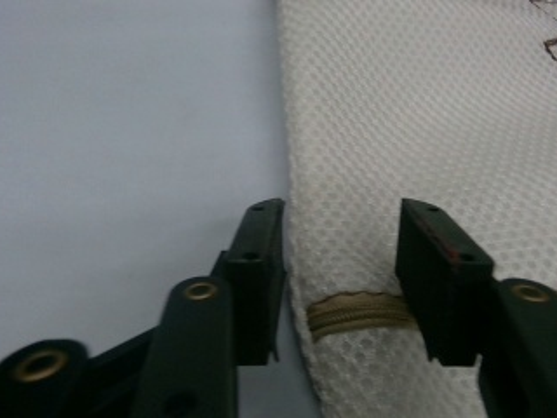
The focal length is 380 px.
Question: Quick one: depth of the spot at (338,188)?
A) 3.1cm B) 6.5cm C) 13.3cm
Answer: C

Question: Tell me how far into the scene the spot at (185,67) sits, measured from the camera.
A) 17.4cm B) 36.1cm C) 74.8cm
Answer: A

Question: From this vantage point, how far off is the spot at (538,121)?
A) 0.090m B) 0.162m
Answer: B

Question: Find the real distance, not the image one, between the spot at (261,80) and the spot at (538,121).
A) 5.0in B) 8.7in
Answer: A

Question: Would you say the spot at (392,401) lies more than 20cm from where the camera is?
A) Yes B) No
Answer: B

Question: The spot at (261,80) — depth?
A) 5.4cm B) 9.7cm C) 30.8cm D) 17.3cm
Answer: D

